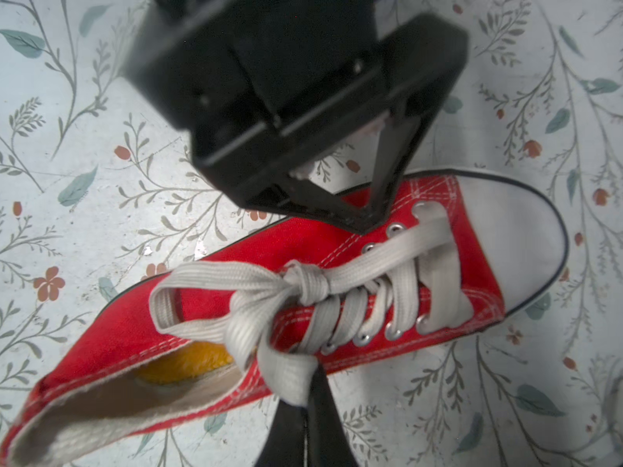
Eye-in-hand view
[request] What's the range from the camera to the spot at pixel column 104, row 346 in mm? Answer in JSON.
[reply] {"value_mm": 111}
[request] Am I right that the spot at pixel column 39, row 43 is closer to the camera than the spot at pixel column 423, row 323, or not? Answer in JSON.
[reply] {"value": false}
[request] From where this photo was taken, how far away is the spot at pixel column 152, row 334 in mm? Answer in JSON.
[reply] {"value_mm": 116}
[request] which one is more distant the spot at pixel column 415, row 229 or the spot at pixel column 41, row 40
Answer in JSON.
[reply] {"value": "spot at pixel column 41, row 40"}
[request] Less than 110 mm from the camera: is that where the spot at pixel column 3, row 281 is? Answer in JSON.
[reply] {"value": false}
